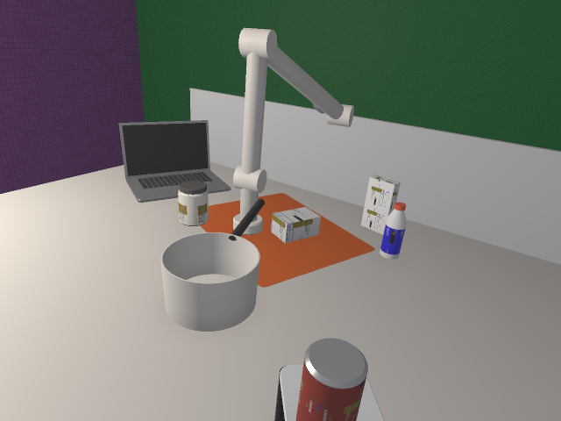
How far away from the viewer does pixel <521, 248> sit (millimeters)?
1207
The laptop seen at <166, 158> is how far from the camera (millimeters)?
1460
Straight-line distance, the box seen at <295, 224> to pixel <521, 248> (millimeters)?
769
What's the as-the-crow-flies distance from the jar seen at <193, 203> to the laptop seen at <166, 158> (millimeters)?
473
Depth reading at the bottle seen at <394, 232> (millimeters)?
991
